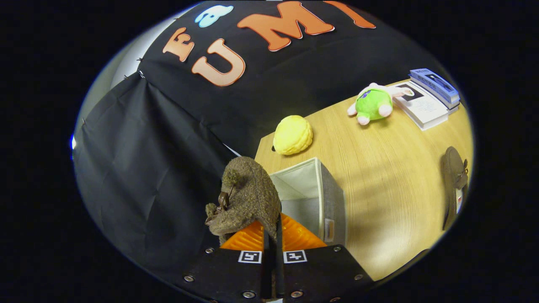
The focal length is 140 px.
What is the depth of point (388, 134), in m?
0.302
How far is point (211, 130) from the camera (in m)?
0.902
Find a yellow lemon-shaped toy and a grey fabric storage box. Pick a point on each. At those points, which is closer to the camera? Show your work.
Yellow lemon-shaped toy: at (292, 138), depth ≈ 46.1 cm
Grey fabric storage box: at (311, 194), depth ≈ 32.7 cm
Comparison: 32.7 < 46.1
Closer: grey fabric storage box
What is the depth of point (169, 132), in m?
0.701
